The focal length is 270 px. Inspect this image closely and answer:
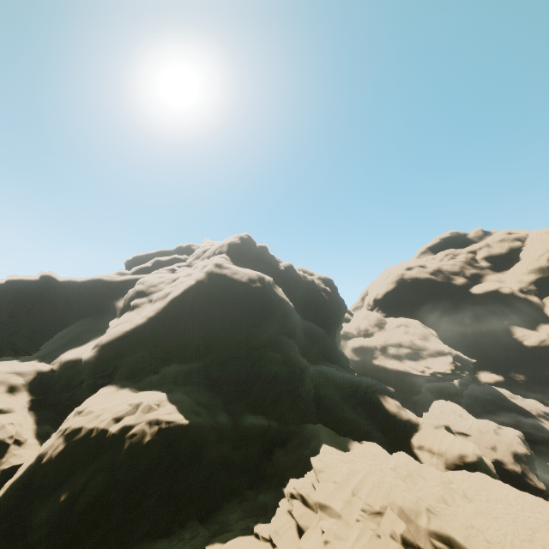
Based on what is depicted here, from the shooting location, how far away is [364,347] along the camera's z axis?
79.8 meters

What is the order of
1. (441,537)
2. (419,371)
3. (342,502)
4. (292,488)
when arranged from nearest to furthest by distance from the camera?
(441,537) → (342,502) → (292,488) → (419,371)

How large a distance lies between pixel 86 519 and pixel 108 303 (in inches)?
1165

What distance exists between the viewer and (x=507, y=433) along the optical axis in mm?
44938

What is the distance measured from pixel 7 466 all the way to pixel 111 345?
11.0 meters

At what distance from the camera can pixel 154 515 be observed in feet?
53.6

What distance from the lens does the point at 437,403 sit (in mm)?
54594

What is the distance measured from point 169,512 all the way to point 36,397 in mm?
16916

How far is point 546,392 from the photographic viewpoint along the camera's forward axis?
7712cm

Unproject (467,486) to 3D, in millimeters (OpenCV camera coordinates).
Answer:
(14611, 16037, 20734)

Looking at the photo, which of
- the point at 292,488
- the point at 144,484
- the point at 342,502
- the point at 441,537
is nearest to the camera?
the point at 441,537

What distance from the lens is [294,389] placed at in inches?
1154

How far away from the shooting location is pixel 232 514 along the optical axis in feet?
58.4

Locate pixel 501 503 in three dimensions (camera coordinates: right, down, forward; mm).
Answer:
(15924, 16105, 19266)

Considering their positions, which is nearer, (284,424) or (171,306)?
(284,424)

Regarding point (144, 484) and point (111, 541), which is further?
point (144, 484)

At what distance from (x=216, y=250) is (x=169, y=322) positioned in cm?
1831

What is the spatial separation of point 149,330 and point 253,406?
1363 centimetres

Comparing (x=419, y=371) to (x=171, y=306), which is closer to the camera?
(x=171, y=306)

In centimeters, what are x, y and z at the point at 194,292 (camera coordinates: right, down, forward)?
(-984, 226, 3369)

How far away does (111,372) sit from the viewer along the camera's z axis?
84.5 feet

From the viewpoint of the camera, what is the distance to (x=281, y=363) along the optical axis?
3177cm

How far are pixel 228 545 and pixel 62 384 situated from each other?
2114cm
